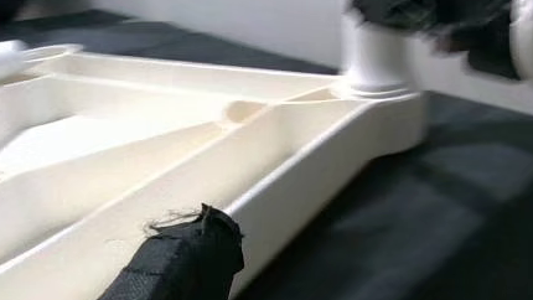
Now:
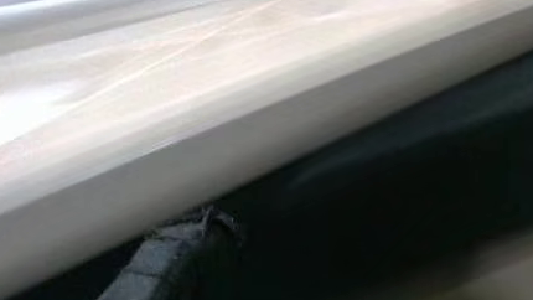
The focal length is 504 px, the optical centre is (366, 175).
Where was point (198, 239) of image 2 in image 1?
on the gripper
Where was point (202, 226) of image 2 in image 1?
on the gripper
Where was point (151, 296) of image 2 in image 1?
on the gripper
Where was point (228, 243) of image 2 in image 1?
on the gripper
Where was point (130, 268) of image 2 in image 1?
on the gripper
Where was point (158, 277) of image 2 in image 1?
on the gripper
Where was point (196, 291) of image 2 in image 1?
on the gripper
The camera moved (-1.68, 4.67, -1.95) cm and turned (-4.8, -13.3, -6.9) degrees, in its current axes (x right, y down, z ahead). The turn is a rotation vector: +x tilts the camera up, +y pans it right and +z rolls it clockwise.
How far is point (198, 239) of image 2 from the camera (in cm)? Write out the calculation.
Match in image 1: it moves with the camera, so can't triangulate
Depth by eye ≈ 8.3 cm
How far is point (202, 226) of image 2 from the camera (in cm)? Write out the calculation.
Match in image 1: it moves with the camera, so can't triangulate
Depth by eye ≈ 8.8 cm
